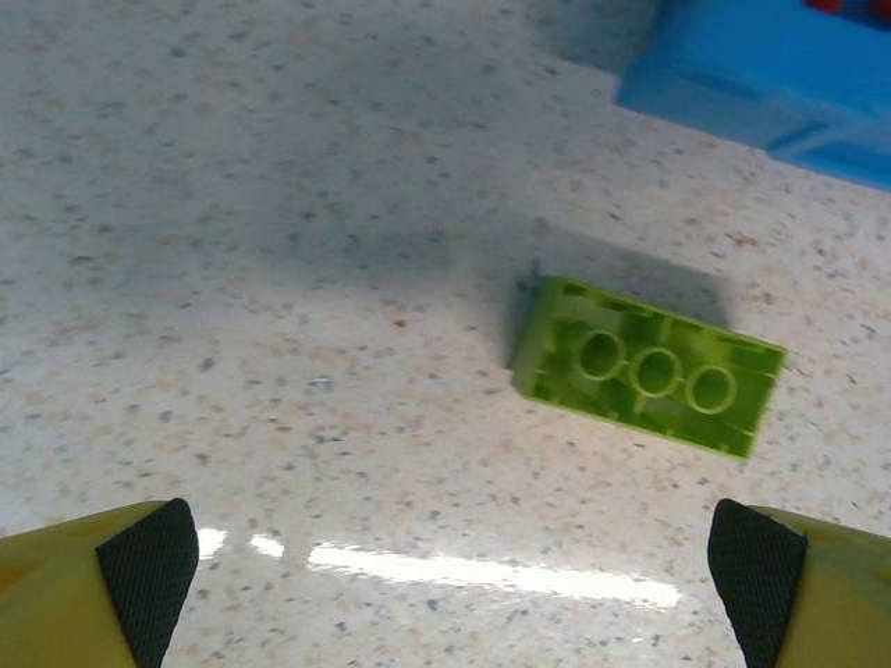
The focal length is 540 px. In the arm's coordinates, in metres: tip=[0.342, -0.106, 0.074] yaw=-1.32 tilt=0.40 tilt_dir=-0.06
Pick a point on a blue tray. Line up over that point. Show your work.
Blue tray: pixel (778, 70)
Spot straight below the gripper: (426, 431)
Gap right in the picture ≈ 0.061 m
Gap up in the picture ≈ 0.081 m
Picture right, in the arm's axes = (cos(yaw), sin(yaw)) = (cos(-1.32), sin(-1.32)) = (0.248, -0.969)
Picture up, in the arm's axes = (-sin(yaw), cos(yaw)) = (0.969, 0.248)
Move = gap right * picture right + gap up * picture up = 0.061 * (0.248, -0.969) + 0.081 * (0.969, 0.248) = (0.094, -0.039) m
Target = tip + move = (0.342, -0.106) + (0.094, -0.039) = (0.436, -0.145) m
Length of the move = sqrt(0.094^2 + (-0.039)^2) = 0.102 m
Lined up before the move (within 0.02 m)? 0.102 >= 0.02, so no
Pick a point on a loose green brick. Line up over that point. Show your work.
Loose green brick: pixel (648, 365)
Spot straight below the gripper: (426, 431)
Gap right in the picture ≈ 0.058 m
Gap up in the picture ≈ 0.021 m
Picture right, in the arm's axes = (cos(yaw), sin(yaw)) = (cos(-1.32), sin(-1.32)) = (0.248, -0.969)
Picture up, in the arm's axes = (-sin(yaw), cos(yaw)) = (0.969, 0.248)
Move = gap right * picture right + gap up * picture up = 0.058 * (0.248, -0.969) + 0.021 * (0.969, 0.248) = (0.035, -0.051) m
Target = tip + move = (0.342, -0.106) + (0.035, -0.051) = (0.377, -0.157) m
Length of the move = sqrt(0.035^2 + (-0.051)^2) = 0.062 m
Lined up before the move (within 0.02 m)? 0.062 >= 0.02, so no
